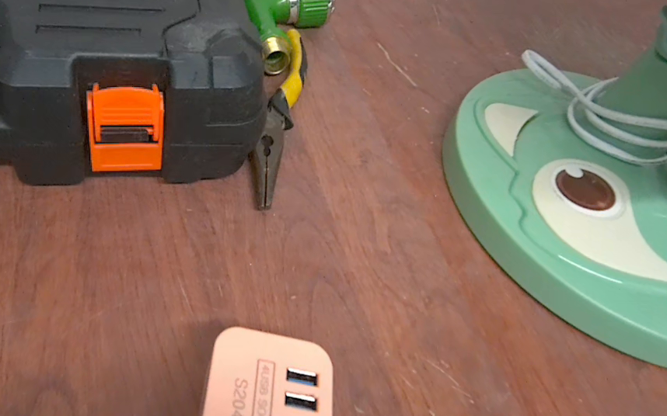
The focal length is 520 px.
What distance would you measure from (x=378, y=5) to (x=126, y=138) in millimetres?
300

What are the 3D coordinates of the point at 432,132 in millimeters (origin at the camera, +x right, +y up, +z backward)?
(63, 48, -372)

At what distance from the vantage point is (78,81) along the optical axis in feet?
0.712

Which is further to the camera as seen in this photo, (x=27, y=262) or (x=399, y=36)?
(x=399, y=36)

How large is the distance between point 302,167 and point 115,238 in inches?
4.68

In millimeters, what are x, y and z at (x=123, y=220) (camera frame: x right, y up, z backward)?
(-109, -6, -254)

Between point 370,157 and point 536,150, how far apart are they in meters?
0.099

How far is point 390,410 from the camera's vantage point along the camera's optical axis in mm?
240

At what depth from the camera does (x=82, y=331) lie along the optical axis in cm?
21.6

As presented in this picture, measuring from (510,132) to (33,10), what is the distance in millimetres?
285

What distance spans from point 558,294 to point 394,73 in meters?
0.188

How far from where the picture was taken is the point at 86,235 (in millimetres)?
243

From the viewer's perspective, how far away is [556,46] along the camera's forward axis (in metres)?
0.494

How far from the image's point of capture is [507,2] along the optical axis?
0.523m

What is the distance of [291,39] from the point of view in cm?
37.8

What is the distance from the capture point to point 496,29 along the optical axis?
486mm

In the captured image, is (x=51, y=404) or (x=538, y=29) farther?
(x=538, y=29)

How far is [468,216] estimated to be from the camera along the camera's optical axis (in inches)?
12.74

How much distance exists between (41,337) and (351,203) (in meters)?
0.177

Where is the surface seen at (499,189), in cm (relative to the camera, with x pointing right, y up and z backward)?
(9.1, 1.0, -32.2)

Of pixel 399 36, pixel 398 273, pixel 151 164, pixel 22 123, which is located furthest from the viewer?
pixel 399 36

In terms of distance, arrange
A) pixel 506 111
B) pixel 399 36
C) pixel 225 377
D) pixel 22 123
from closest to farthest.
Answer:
pixel 225 377, pixel 22 123, pixel 506 111, pixel 399 36

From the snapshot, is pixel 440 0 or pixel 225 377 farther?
pixel 440 0
